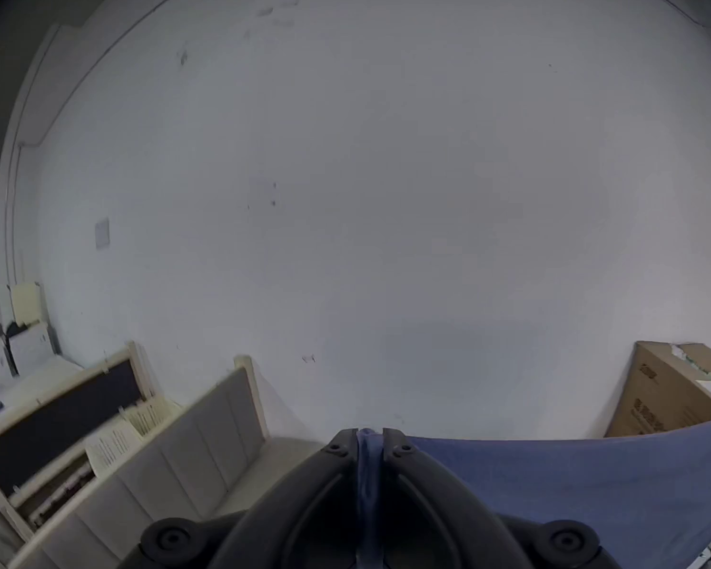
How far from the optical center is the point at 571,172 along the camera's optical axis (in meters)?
0.619

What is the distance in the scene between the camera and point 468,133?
2.259 ft

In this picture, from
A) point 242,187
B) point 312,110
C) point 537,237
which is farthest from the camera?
point 242,187

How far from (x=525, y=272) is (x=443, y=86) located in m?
0.630

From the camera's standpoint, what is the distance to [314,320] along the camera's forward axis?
0.904 metres

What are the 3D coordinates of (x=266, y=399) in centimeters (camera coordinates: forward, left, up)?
(101.8, 37.8, -46.7)

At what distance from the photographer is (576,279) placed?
668 mm

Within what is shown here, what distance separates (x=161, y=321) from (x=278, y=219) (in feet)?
2.718

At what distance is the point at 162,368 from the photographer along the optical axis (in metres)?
1.171

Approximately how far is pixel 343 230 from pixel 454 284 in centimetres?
37.6

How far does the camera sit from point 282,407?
1005 millimetres

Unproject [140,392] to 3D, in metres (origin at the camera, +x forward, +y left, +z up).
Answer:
(1.171, 1.274, -0.578)

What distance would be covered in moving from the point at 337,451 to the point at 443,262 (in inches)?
29.61

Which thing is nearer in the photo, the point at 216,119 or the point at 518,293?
the point at 518,293

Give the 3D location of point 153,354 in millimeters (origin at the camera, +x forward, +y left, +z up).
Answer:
(1172, 1097, -343)

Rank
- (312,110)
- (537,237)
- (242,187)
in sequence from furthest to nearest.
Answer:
(242,187) → (312,110) → (537,237)

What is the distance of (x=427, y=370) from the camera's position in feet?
2.744

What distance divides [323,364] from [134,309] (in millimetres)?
1124

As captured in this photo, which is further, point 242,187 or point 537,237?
point 242,187

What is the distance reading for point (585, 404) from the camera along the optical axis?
2.302 feet

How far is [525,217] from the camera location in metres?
0.689

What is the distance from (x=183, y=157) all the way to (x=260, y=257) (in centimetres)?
60.2

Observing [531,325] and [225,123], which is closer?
[531,325]
